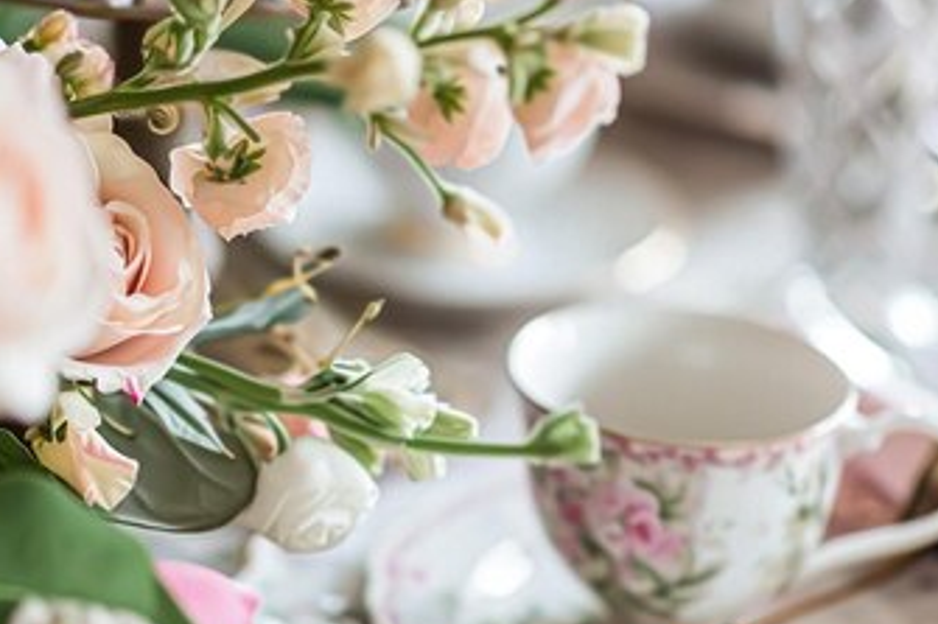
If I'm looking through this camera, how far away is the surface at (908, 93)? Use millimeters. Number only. 1121
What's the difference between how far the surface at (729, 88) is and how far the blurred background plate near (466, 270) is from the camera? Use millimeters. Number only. 171
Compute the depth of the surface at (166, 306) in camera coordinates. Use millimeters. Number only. 672
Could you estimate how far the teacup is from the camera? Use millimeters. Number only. 831
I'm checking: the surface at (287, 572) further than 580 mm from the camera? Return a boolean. true
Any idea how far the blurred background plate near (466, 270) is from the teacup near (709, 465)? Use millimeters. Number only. 275
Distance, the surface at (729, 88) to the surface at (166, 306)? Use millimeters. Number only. 627
